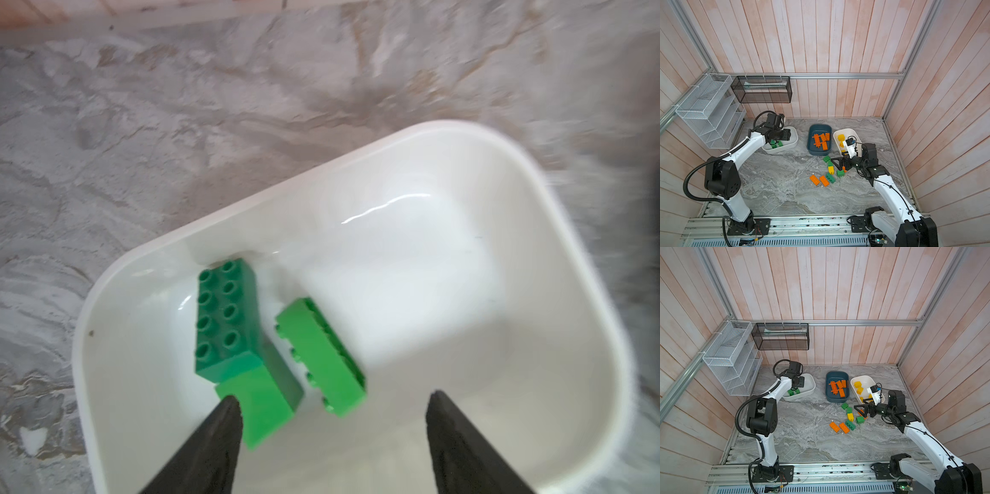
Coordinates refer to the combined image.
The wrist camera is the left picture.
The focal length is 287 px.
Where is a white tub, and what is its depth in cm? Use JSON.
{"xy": [419, 271], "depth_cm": 19.5}
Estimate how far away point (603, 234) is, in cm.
19.0
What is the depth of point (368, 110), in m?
0.218
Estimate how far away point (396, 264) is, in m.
0.197
